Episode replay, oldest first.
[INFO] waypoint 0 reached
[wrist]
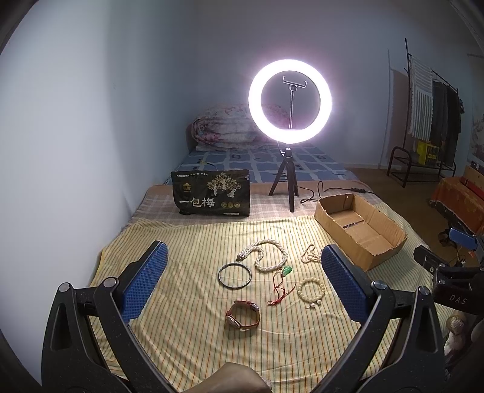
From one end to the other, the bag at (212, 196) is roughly 23.6 cm.
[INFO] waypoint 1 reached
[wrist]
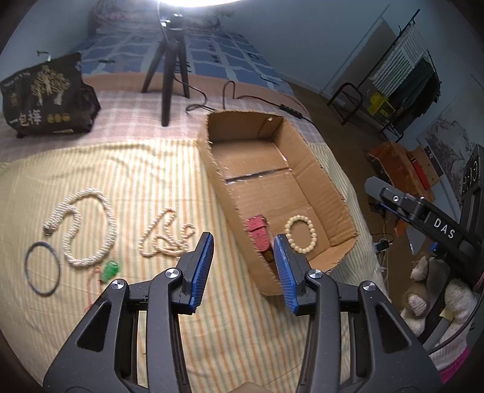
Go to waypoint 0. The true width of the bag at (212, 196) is 13.4 cm.
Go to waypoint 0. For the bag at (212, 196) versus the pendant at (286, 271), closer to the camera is the pendant.
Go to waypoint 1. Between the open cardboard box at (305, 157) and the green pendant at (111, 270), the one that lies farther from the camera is the open cardboard box.
